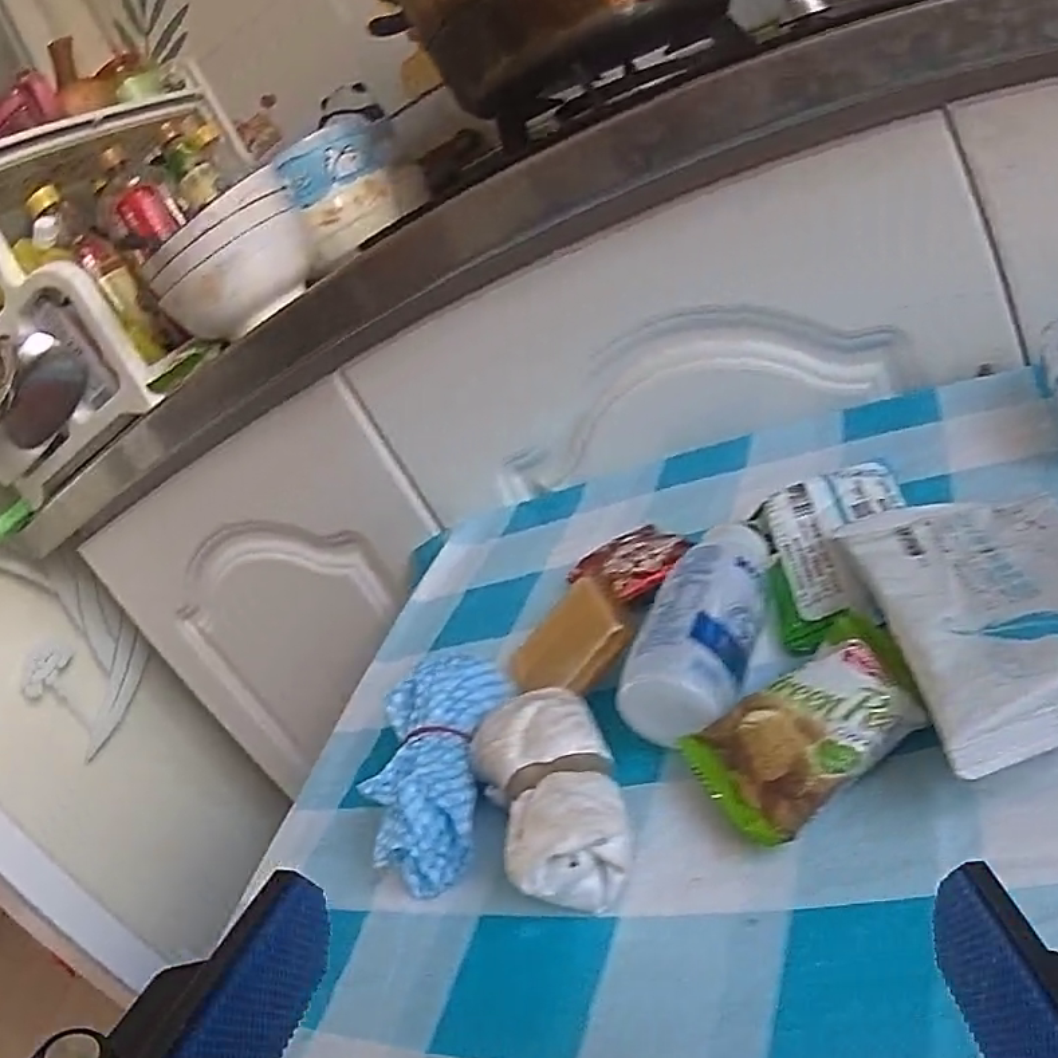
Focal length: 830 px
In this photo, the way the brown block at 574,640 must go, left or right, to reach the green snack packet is right.
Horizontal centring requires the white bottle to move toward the left.
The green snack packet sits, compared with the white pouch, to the left in the photo.
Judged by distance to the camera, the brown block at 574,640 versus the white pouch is farther.
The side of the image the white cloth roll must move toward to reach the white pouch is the right.
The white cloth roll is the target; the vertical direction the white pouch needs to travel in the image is down.
